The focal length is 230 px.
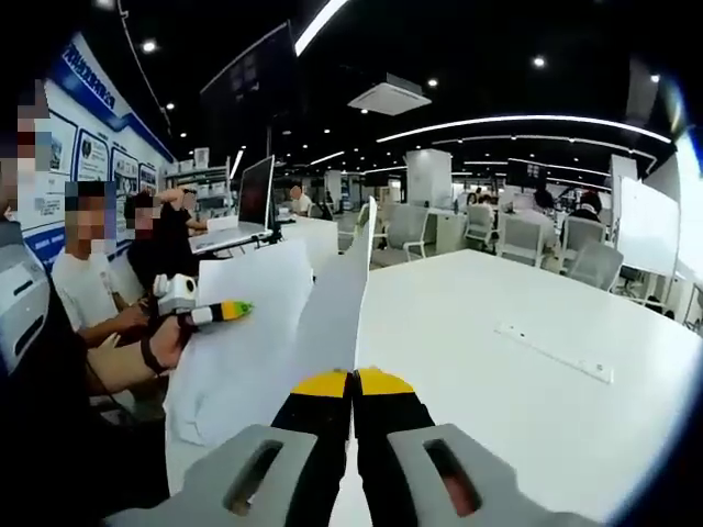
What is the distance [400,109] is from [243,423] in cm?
393.0

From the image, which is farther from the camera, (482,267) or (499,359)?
(482,267)

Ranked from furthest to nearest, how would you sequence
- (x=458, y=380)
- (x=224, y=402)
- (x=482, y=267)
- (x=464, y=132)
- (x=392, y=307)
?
(x=464, y=132) → (x=482, y=267) → (x=392, y=307) → (x=458, y=380) → (x=224, y=402)

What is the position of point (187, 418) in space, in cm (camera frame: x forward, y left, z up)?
(18.6, 20.8, -19.3)

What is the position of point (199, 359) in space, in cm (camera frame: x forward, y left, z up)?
(27.0, 22.9, -14.0)

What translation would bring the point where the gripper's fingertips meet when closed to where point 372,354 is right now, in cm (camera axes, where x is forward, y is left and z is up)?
(22.8, -2.3, -8.7)

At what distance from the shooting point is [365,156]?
5.239m

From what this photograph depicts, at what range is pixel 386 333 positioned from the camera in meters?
0.415

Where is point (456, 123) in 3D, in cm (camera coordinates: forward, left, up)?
(346.2, -199.1, 273.2)

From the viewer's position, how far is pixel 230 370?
0.876 ft

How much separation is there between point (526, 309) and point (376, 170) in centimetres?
570.3

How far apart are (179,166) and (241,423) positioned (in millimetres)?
5016

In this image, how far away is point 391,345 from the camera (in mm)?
378

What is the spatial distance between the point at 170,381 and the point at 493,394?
1.557 ft

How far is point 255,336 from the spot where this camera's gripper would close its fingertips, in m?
0.235

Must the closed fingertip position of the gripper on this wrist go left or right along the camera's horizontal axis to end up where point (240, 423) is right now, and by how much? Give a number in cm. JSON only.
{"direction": "left", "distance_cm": 14.6}

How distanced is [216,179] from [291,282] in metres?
4.973

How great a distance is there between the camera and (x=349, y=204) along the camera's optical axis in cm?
548.2

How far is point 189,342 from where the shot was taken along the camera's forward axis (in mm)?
290

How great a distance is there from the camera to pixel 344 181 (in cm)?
539.6

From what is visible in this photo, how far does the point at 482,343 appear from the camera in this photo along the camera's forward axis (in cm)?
35.5

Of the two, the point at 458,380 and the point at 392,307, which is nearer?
the point at 458,380

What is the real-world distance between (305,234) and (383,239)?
39.50 inches

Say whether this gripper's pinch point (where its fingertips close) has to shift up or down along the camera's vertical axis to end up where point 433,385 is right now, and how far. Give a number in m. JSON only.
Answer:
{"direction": "down", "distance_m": 0.111}

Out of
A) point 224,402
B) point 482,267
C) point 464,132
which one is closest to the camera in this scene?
point 224,402

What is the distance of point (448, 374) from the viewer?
29.4cm
